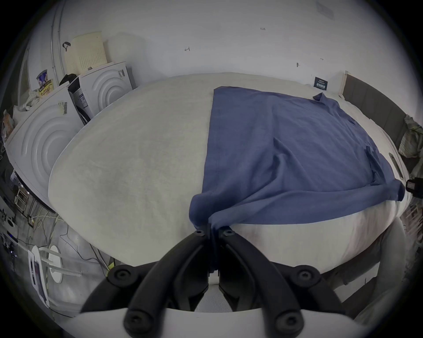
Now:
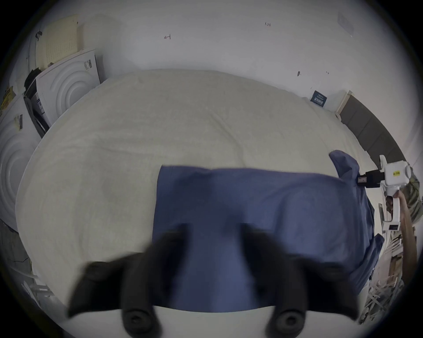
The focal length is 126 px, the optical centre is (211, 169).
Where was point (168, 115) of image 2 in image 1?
[208, 89]
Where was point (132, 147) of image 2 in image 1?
[191, 99]
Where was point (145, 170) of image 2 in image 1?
[204, 104]
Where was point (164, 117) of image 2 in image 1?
[206, 90]
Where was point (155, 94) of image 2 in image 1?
[194, 83]
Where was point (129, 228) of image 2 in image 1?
[198, 120]
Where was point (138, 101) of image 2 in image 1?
[183, 87]
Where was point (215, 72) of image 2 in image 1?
[230, 73]
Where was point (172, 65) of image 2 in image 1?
[195, 71]
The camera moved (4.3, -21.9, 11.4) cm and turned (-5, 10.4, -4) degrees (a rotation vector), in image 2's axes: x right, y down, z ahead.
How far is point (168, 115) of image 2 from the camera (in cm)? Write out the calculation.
In image 1: (208, 89)
Lens distortion: too large to triangulate
Depth ~ 27.6 cm
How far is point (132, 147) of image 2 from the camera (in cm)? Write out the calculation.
In image 1: (191, 99)
Lens distortion: too large to triangulate
Depth ~ 21.0 cm
